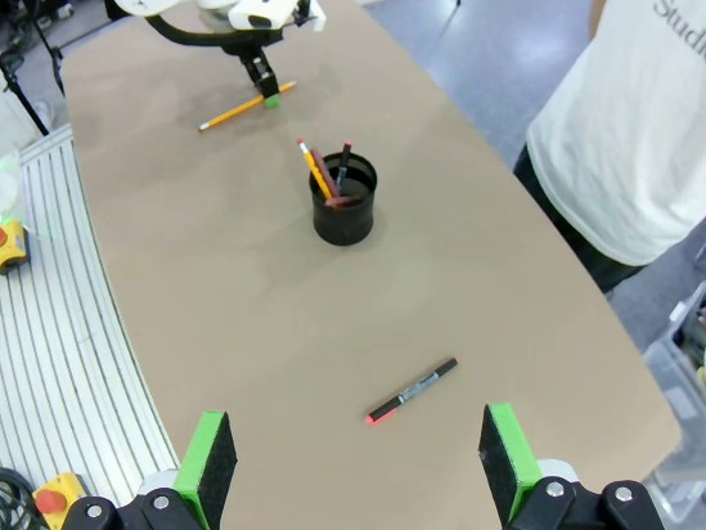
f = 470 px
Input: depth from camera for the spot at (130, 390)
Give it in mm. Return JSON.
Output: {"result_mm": 676}
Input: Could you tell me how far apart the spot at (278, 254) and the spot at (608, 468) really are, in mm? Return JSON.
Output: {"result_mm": 527}
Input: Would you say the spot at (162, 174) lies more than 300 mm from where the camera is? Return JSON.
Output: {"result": true}
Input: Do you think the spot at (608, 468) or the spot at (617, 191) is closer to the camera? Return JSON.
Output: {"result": "spot at (608, 468)"}
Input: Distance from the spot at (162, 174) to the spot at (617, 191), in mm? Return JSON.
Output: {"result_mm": 706}
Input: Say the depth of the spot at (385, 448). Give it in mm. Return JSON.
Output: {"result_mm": 521}
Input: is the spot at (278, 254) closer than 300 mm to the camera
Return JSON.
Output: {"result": false}
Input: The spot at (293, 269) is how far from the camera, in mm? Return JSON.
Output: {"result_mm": 613}
